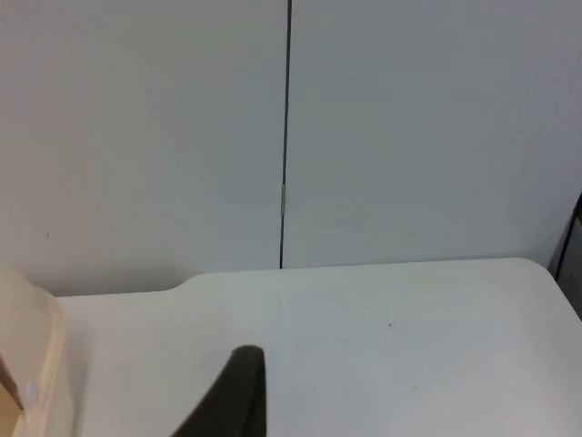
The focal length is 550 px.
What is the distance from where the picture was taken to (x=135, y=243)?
0.71 meters

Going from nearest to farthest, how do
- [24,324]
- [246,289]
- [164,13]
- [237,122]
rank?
[24,324] < [164,13] < [237,122] < [246,289]

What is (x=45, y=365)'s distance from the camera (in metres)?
0.47

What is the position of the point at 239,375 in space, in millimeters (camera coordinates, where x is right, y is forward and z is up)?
(-9, 99, -25)

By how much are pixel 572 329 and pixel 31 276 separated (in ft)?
2.27

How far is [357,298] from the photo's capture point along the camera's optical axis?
0.73 metres

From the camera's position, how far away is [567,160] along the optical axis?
69.0cm

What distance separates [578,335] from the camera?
69.2 centimetres

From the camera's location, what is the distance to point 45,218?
26.25 inches

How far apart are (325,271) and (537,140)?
313 millimetres

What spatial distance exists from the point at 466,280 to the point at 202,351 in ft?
1.22

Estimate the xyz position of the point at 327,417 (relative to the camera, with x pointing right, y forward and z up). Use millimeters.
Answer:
(40, 591, -194)

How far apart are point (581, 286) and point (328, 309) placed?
0.37 metres

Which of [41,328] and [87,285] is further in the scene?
[87,285]

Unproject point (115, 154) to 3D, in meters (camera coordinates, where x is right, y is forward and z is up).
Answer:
(-0.192, 0.614, 0.088)

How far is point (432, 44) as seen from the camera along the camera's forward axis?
562 mm

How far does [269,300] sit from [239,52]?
31.9 cm

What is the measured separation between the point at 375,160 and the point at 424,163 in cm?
6.1

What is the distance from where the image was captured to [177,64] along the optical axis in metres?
0.55

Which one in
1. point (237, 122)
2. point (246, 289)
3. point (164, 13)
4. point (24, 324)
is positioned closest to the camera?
point (24, 324)

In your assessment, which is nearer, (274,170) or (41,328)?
(41,328)

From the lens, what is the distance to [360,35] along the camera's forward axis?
547 millimetres
